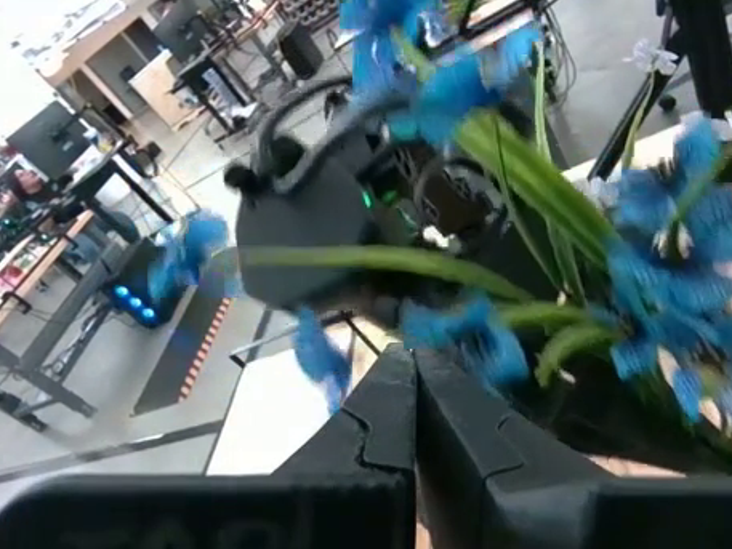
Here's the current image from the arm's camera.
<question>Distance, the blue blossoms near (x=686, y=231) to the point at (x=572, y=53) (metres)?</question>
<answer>About 3.43 meters.</answer>
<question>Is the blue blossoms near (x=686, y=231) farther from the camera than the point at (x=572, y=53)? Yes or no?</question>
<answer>No.</answer>
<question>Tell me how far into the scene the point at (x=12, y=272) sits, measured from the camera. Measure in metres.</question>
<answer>3.28 meters.</answer>
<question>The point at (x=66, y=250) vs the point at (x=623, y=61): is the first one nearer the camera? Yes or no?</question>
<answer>No.</answer>
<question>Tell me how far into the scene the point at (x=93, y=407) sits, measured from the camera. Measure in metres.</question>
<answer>I'd estimate 3.37 meters.</answer>
